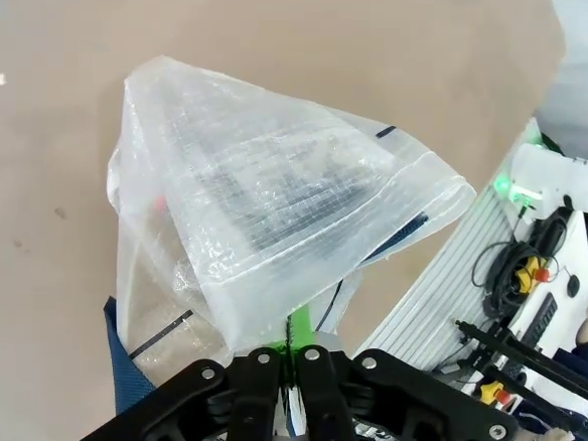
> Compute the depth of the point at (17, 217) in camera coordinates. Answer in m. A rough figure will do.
Maybe 0.27 metres.
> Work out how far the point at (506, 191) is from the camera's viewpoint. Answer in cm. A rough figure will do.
72 centimetres from the camera.
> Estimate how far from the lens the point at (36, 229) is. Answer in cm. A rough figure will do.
Looks like 28 centimetres.
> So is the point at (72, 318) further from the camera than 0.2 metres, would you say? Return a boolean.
True
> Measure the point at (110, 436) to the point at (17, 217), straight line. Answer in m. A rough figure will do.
About 0.29 metres, straight-line.
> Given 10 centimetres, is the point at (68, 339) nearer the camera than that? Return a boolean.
False
